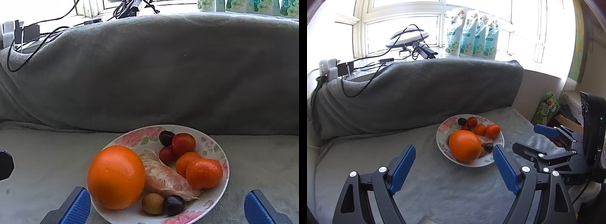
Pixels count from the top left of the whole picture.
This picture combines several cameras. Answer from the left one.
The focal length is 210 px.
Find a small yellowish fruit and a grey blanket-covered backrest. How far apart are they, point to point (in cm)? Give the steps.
Small yellowish fruit: at (153, 203), depth ≈ 22.4 cm
Grey blanket-covered backrest: at (164, 72), depth ≈ 29.7 cm
Offset across the image ≈ 16.8 cm
Depth offset = 29.7 - 22.4 = 7.3 cm
Total distance = √(offset across the image² + depth offset²) = √(16.8² + 7.3²) = 18.3 cm
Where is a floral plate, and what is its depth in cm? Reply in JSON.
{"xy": [209, 208], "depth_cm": 20.0}
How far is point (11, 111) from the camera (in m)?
0.414
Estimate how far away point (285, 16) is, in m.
0.350
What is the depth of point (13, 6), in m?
0.462
